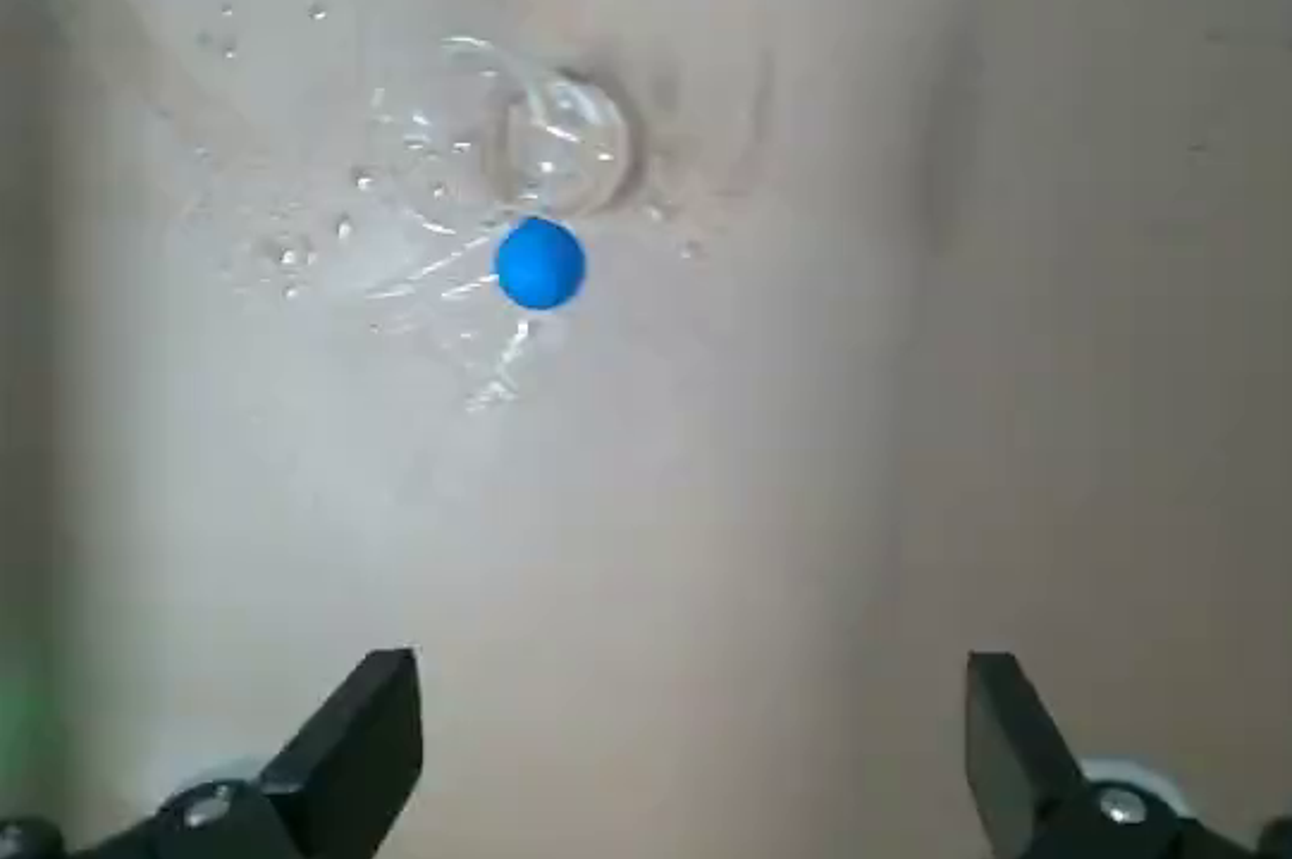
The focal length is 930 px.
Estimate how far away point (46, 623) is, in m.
0.683
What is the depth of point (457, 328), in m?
0.579
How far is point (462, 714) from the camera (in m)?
0.613
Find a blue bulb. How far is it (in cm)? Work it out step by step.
Position in the image: (538, 263)
Endpoints: (500, 245), (579, 284)
Span in pixels = √((579 - 500)² + (284 - 245)²) = 88 px
Real span ≈ 3.2 cm
Distance from the camera = focal length · real span / span in pixels = 930 · 3.2 / 88 = 33.8 cm
